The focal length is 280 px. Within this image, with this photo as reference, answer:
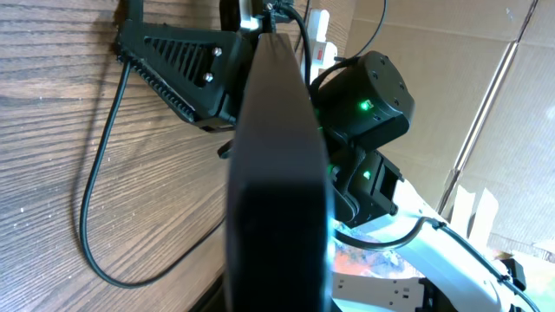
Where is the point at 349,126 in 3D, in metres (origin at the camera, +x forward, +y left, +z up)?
(0.235, -0.059, 0.025)

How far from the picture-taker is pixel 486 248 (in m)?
0.914

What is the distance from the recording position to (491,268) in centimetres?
30.9

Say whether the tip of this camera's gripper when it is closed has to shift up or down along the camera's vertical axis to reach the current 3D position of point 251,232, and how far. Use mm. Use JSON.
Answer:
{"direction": "up", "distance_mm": 21}

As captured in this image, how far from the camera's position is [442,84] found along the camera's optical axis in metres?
0.838

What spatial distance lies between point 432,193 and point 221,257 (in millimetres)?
757

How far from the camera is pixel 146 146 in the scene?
266mm

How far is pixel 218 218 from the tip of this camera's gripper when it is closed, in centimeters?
37.0

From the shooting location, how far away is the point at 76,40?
0.184m

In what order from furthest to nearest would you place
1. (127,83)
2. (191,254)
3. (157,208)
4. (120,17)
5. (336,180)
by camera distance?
(191,254) > (157,208) > (336,180) > (127,83) > (120,17)

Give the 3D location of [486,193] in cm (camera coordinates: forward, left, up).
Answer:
(87.1, -65.1, -11.6)

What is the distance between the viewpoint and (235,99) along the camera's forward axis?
206 mm

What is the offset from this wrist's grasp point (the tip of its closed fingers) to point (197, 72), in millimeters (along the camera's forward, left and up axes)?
(116, 60, 97)

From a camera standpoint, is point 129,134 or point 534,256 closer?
point 129,134

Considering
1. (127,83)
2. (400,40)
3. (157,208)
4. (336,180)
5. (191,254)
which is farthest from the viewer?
(400,40)

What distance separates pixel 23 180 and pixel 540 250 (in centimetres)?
121.5

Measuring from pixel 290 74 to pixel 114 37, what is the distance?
18.7 cm

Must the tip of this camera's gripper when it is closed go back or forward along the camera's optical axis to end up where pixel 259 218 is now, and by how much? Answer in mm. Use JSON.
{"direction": "back", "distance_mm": 50}

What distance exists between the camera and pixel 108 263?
10.42 inches

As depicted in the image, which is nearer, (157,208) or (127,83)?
(127,83)

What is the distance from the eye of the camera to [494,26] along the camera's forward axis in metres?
0.753

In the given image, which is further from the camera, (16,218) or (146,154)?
(146,154)

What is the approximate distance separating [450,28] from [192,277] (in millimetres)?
907

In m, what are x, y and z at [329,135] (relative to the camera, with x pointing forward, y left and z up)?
(0.249, -0.045, 0.018)

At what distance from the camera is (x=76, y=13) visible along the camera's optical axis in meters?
0.179

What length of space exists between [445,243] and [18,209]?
37.2cm

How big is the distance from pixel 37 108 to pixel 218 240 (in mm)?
343
